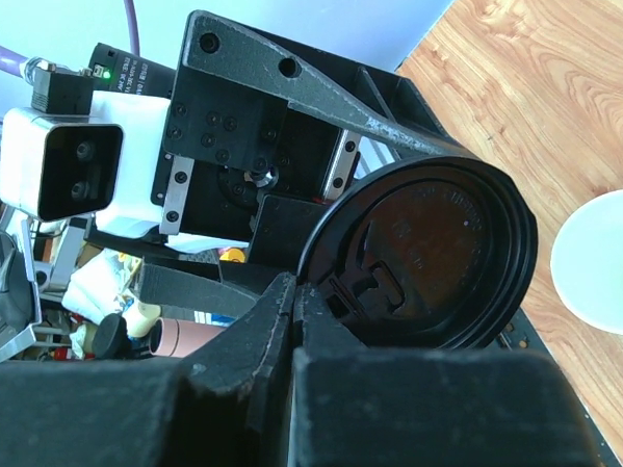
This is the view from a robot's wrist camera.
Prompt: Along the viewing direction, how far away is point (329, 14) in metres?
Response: 0.632m.

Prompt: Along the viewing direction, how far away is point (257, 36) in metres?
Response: 0.170m.

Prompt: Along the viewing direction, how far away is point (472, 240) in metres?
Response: 0.170m.

